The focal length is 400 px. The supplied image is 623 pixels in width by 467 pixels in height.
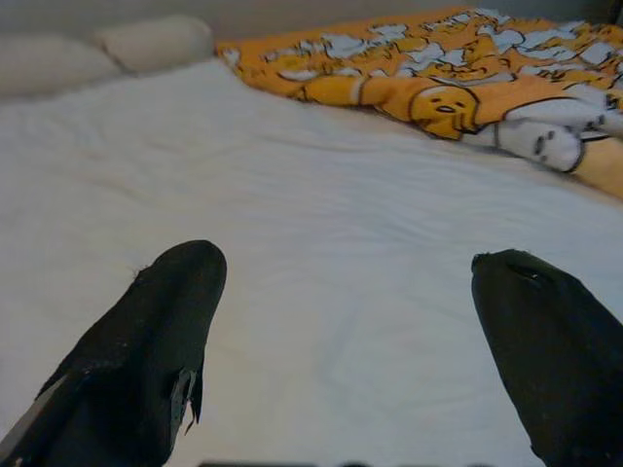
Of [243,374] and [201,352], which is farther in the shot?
[243,374]

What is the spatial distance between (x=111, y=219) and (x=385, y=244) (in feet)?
1.15

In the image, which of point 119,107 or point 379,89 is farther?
point 119,107

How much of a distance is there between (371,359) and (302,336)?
0.204ft

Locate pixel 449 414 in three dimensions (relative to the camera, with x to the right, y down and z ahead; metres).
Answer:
(0.096, 0.129, 0.285)

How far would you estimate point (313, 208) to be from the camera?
1.617 ft

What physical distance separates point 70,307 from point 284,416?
24.8 cm

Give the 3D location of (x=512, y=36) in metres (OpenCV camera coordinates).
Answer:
(0.495, -0.504, 0.991)

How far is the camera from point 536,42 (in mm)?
943

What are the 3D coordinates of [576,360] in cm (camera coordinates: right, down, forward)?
(4.3, 2.1, 6.6)

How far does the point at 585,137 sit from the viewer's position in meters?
0.48

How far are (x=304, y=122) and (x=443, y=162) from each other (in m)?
0.27

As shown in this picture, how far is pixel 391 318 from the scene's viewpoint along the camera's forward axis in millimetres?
354

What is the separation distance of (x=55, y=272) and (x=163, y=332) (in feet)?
1.48

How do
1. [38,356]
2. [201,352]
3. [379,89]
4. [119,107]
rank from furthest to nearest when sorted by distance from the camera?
1. [119,107]
2. [379,89]
3. [38,356]
4. [201,352]

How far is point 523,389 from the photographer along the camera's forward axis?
3.09 inches

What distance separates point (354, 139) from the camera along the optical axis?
633 millimetres

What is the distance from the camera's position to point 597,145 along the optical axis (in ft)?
1.54

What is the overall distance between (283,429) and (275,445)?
1.2 centimetres

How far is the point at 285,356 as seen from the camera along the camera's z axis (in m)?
0.33

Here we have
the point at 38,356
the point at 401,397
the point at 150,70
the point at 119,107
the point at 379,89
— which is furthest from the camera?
the point at 150,70

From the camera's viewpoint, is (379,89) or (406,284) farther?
(379,89)

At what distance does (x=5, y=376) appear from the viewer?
0.33 metres
